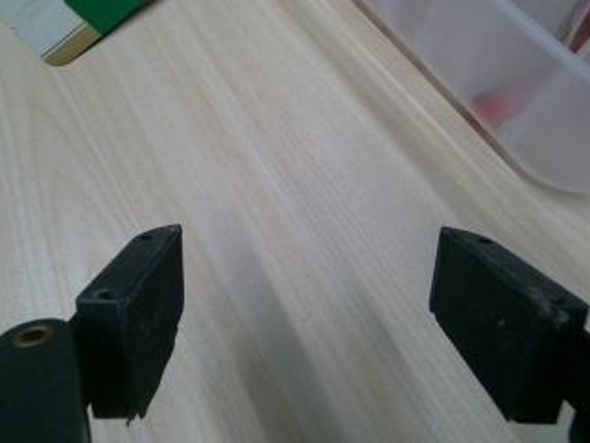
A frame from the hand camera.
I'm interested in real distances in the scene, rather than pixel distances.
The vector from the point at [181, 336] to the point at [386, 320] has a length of 0.067m.
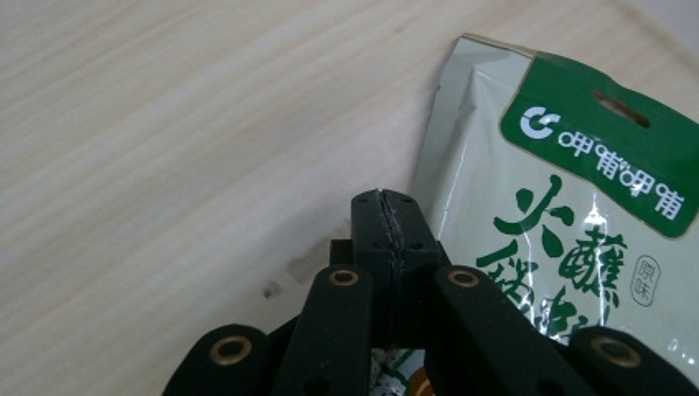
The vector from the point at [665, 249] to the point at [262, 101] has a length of 0.160m.
